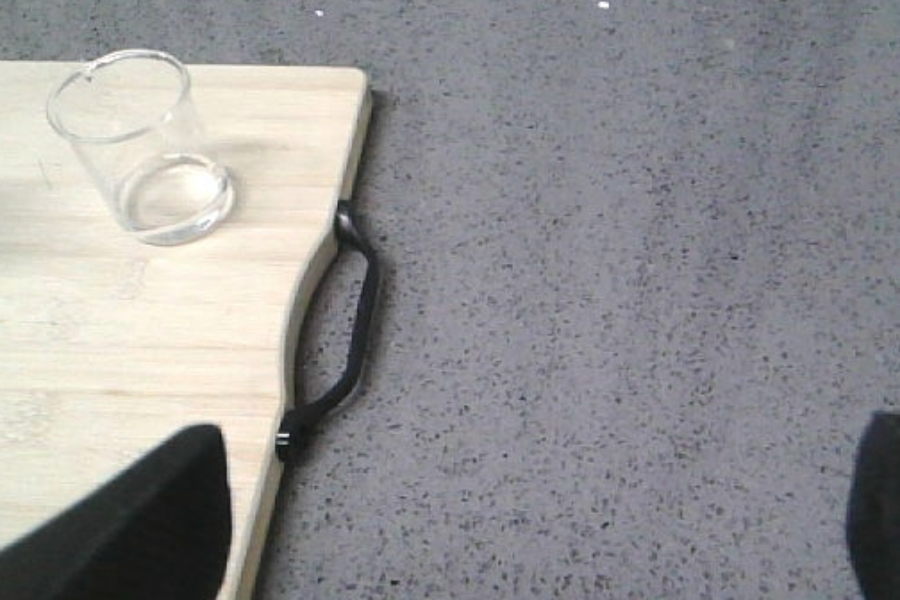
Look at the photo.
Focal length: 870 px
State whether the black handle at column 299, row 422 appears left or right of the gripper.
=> left
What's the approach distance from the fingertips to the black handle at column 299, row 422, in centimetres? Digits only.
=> 16.2
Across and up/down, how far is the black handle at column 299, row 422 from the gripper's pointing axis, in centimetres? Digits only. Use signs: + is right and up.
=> (-8.5, -9.1)
